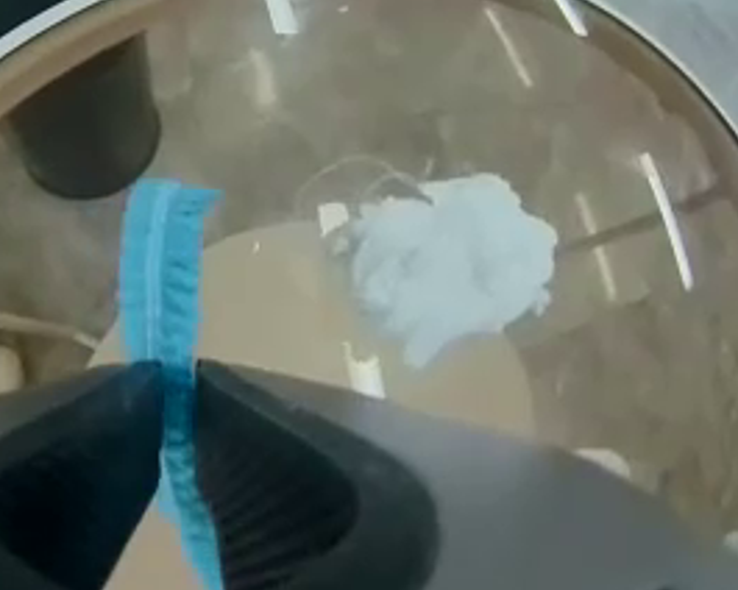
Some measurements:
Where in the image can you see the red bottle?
I can't spot any red bottle.

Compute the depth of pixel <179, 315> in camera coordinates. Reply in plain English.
Pixel <179, 315> lies at roughly 108 millimetres from the camera.

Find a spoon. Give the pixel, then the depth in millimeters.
There isn't a spoon in this view.

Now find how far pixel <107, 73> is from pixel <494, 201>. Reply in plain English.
The 3D distance between pixel <494, 201> and pixel <107, 73> comes to 354 millimetres.

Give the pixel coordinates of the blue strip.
<174, 276>

